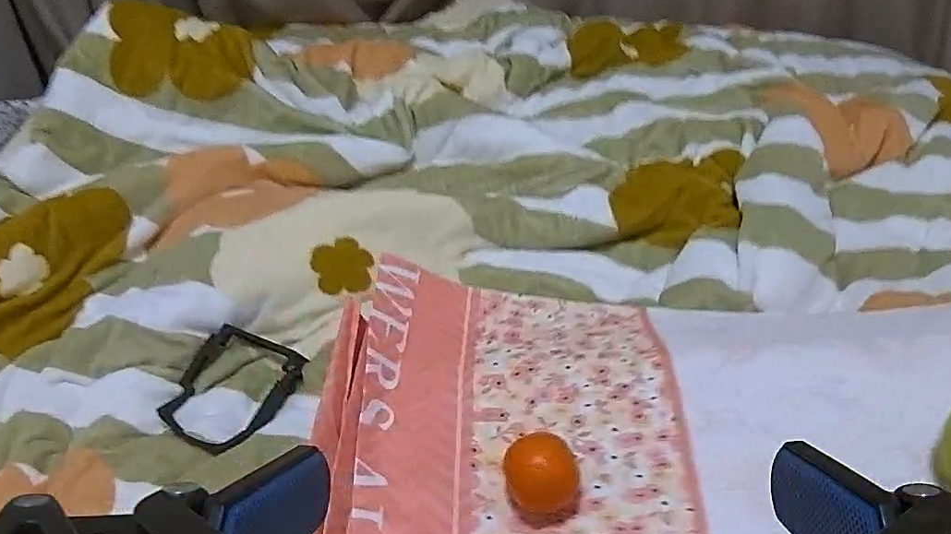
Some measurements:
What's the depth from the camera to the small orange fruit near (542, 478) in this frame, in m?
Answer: 0.294 meters or so.
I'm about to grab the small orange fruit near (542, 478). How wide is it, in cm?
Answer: Maybe 3.3 centimeters.
